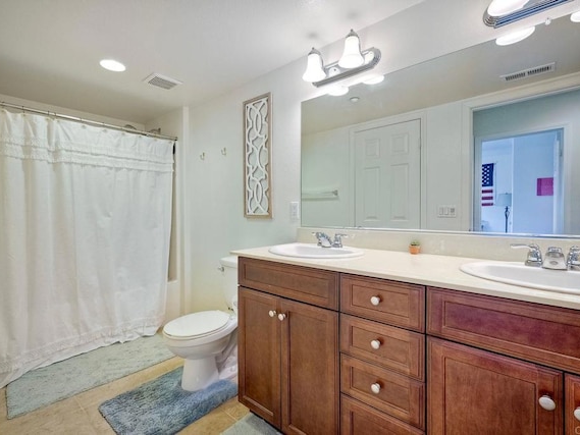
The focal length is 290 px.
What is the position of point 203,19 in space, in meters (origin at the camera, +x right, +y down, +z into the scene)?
(-0.46, -1.05, 1.52)

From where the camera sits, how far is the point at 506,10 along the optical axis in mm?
1182

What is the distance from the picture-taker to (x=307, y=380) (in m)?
1.26

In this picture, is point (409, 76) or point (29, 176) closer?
point (409, 76)

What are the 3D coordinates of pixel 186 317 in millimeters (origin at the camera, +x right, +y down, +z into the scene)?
(-705, 675, 1930)

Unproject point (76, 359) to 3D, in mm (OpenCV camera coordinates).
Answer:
(-1630, 1083, 2166)

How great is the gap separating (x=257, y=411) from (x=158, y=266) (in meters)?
1.67

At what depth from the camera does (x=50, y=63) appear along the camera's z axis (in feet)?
6.20

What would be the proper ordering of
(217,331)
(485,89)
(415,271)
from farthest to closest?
(217,331)
(485,89)
(415,271)

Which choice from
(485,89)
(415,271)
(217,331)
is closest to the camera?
(415,271)

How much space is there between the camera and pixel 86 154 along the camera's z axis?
225 cm

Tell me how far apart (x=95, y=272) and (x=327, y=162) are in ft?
6.70

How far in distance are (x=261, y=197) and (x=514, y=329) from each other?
166cm

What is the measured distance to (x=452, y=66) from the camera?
4.64 feet

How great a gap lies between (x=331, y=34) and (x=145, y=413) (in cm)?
239

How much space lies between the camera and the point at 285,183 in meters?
2.03

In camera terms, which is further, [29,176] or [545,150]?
[29,176]

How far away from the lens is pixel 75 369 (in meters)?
2.03

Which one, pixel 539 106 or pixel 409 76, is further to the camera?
pixel 409 76

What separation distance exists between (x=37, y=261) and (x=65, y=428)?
116cm

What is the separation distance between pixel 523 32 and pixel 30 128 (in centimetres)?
291

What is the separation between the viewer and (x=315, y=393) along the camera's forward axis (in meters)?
1.23

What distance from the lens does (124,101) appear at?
101 inches
